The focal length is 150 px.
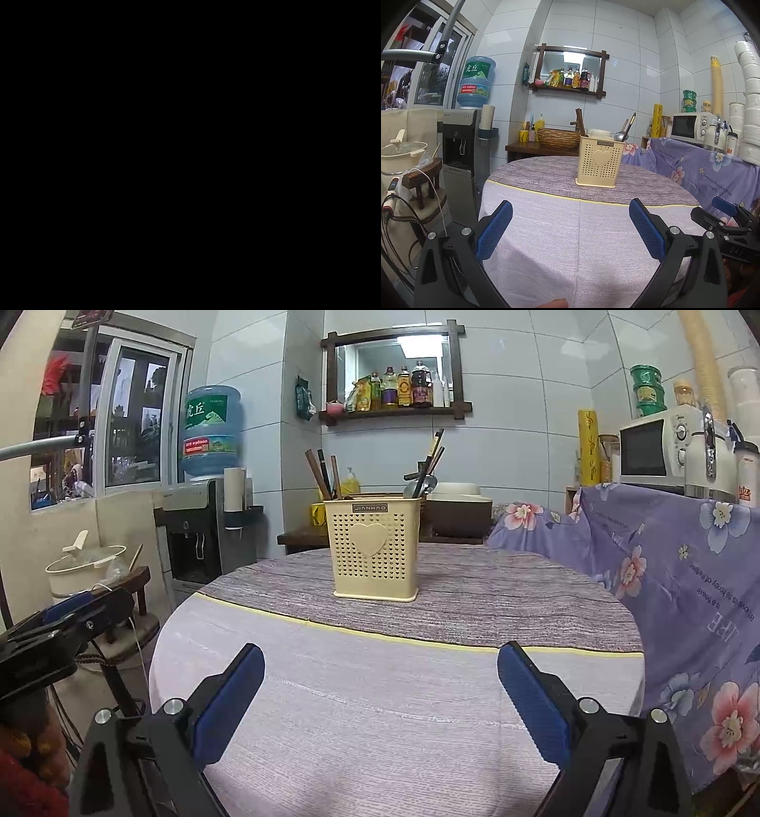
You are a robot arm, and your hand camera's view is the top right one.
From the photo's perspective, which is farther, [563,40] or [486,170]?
[563,40]

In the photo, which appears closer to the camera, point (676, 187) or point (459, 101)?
point (676, 187)

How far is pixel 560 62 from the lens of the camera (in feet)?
4.257

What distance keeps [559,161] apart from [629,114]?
111.0 centimetres

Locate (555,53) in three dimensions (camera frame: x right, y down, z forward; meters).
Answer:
(-0.161, -1.142, 1.264)

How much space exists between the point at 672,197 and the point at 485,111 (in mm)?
1077

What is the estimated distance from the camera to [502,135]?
3.424ft

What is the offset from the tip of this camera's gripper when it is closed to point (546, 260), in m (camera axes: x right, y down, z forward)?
(-0.034, 0.107, 0.036)

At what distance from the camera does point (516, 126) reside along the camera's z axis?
3.963 ft

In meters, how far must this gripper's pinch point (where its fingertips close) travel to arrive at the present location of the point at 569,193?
0.269

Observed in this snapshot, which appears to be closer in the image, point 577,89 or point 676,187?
point 676,187

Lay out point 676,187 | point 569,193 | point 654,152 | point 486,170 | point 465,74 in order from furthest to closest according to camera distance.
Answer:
point 654,152 → point 486,170 → point 465,74 → point 676,187 → point 569,193

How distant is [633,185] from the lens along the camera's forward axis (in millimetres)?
504

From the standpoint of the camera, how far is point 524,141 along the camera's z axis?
4.171 feet

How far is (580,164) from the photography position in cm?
44.5

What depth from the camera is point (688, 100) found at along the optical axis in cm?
88.6

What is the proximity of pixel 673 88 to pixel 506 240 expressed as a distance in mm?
1728

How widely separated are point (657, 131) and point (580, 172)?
119.3cm

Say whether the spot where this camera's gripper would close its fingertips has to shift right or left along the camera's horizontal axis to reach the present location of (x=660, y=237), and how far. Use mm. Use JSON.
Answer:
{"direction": "right", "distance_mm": 50}

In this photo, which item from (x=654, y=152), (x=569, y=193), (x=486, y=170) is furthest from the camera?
(x=654, y=152)

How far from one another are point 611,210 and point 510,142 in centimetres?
101.4

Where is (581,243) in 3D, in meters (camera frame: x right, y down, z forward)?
(0.018, 0.139, 0.210)

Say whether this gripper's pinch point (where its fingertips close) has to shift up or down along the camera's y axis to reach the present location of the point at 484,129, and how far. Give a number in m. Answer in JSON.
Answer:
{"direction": "up", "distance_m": 0.232}

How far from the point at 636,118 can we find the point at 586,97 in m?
0.589

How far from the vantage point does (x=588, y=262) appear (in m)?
0.171

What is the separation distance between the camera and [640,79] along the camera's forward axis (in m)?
1.340

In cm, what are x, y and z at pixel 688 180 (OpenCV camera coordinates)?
(74.4, 13.4, 68.7)
